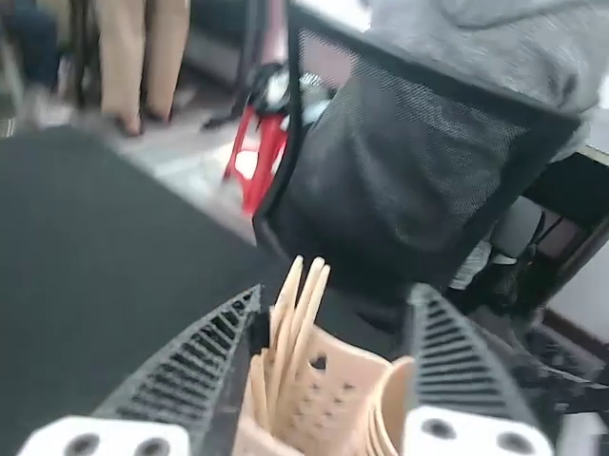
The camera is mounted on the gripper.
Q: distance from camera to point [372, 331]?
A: About 453 millimeters
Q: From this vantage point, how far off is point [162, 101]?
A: About 1816 millimeters
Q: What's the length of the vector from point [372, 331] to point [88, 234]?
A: About 311 millimeters
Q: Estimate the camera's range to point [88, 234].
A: About 448 millimeters
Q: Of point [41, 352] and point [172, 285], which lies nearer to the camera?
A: Point [41, 352]
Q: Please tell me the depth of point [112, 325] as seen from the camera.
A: About 378 millimeters
